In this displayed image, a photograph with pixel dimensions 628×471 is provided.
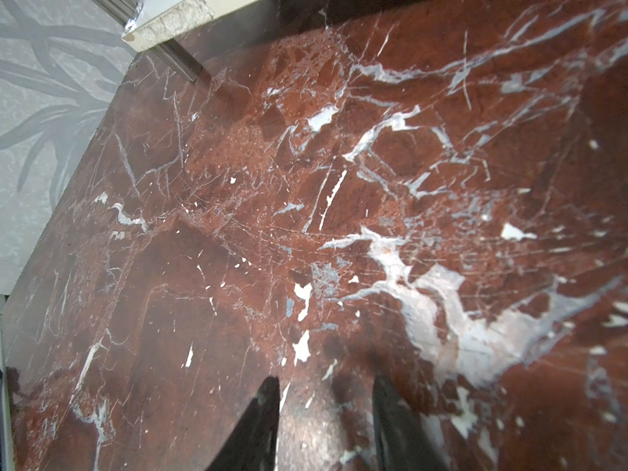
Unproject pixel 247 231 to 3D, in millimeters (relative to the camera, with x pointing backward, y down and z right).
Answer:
(-169, -2, -41)

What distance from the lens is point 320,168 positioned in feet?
0.498

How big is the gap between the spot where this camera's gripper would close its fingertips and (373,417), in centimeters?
2.3

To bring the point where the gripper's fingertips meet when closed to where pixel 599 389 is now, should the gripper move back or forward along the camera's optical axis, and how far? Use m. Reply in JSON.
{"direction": "back", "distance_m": 0.026}

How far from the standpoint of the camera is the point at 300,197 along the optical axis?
153 millimetres

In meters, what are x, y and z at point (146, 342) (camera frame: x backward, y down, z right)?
(-0.193, 0.071, -0.118)

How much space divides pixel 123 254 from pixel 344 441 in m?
0.260

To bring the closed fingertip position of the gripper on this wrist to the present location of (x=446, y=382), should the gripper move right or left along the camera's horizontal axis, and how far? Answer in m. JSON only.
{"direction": "right", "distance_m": 0.042}

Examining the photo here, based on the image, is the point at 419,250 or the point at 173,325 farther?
the point at 173,325

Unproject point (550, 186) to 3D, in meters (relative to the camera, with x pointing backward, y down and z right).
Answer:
(-0.088, -0.016, 0.081)

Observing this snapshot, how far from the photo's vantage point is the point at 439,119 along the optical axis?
0.391 ft

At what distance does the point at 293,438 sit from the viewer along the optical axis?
110 mm

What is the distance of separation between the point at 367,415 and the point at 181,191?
0.218m

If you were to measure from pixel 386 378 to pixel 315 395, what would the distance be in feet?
0.105

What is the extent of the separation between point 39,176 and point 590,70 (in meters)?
0.764

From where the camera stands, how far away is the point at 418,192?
0.114 metres

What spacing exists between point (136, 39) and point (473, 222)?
321mm

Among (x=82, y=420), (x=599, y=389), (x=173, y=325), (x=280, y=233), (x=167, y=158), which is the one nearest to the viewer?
(x=599, y=389)

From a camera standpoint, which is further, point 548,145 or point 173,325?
point 173,325

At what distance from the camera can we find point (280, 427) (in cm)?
11.5

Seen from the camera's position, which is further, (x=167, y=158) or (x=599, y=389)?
(x=167, y=158)

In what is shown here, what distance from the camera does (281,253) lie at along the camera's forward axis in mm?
148

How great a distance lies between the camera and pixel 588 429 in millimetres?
67

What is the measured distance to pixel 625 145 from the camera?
8.0 cm

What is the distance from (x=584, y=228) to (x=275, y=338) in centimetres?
12.6

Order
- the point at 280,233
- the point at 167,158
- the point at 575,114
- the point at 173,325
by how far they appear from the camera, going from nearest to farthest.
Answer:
1. the point at 575,114
2. the point at 280,233
3. the point at 173,325
4. the point at 167,158

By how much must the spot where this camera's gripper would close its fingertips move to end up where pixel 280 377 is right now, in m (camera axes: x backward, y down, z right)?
(-0.029, 0.010, -0.017)
